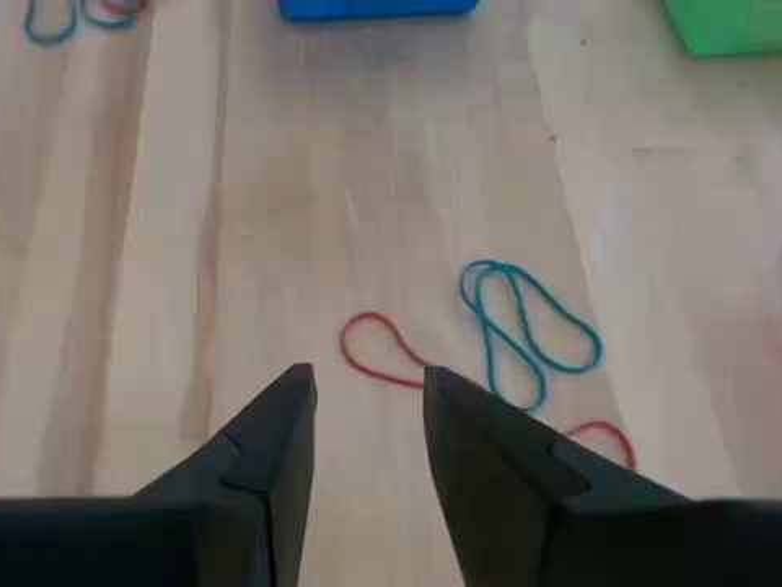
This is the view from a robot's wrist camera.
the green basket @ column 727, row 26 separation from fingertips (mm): 351
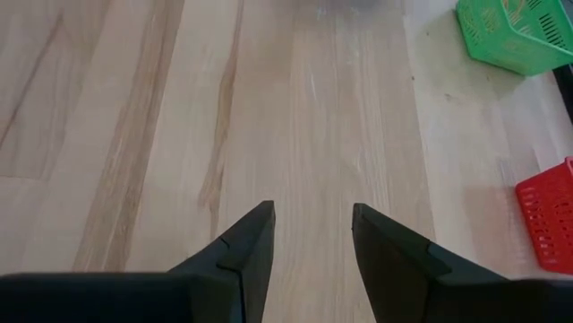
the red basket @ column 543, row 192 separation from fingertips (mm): 300
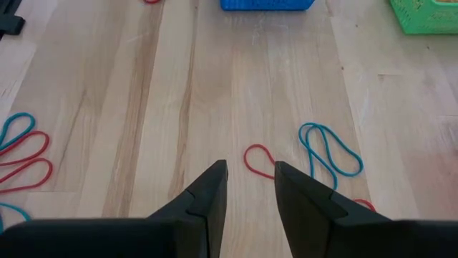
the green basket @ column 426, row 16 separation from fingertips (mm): 342
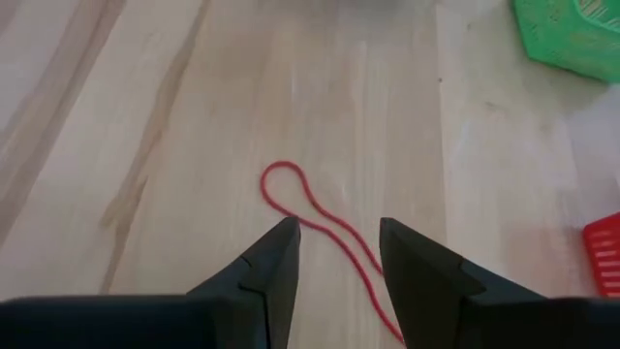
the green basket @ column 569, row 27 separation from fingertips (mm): 300
